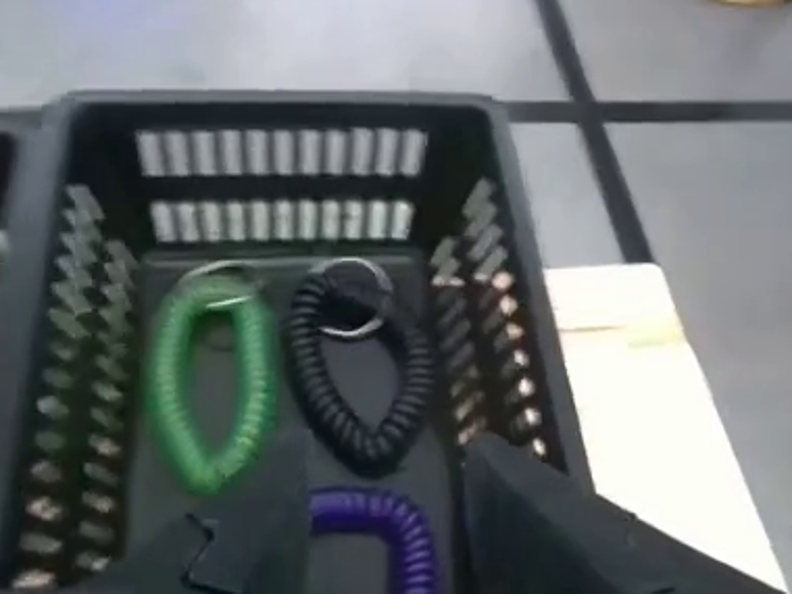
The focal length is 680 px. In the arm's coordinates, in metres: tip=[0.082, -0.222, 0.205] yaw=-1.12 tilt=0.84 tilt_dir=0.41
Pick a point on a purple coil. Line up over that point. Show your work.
Purple coil: at (349, 511)
Going straight down, the gripper lands at: (366, 535)
Error right in the image ~ -0.004 m
Error up in the image ~ 0.005 m
Image right, in the arm's axes = (cos(yaw), sin(yaw)) = (cos(-1.12), sin(-1.12)) = (0.436, -0.900)
Image up, in the arm's axes = (-sin(yaw), cos(yaw)) = (0.900, 0.436)
Move = error right * image right + error up * image up = -0.004 * (0.436, -0.900) + 0.005 * (0.900, 0.436) = (0.003, 0.006) m
Goal = tip + move = (0.082, -0.222) + (0.003, 0.006) = (0.085, -0.216) m
Length of the move = sqrt(0.003**2 + 0.006**2) = 0.007 m
Lined up before moving (within 0.02 m)? 0.007 < 0.02, so yes
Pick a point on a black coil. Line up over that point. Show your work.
Black coil: at (334, 299)
Going straight down, the gripper lands at: (366, 535)
Error right in the image ~ -0.008 m
Error up in the image ~ 0.065 m
Image right, in the arm's axes = (cos(yaw), sin(yaw)) = (cos(-1.12), sin(-1.12)) = (0.436, -0.900)
Image up, in the arm's axes = (-sin(yaw), cos(yaw)) = (0.900, 0.436)
Move = error right * image right + error up * image up = -0.008 * (0.436, -0.900) + 0.065 * (0.900, 0.436) = (0.055, 0.036) m
Goal = tip + move = (0.082, -0.222) + (0.055, 0.036) = (0.137, -0.186) m
Length of the move = sqrt(0.055**2 + 0.036**2) = 0.066 m
Lined up before moving (within 0.02 m)? 0.066 >= 0.02, so no
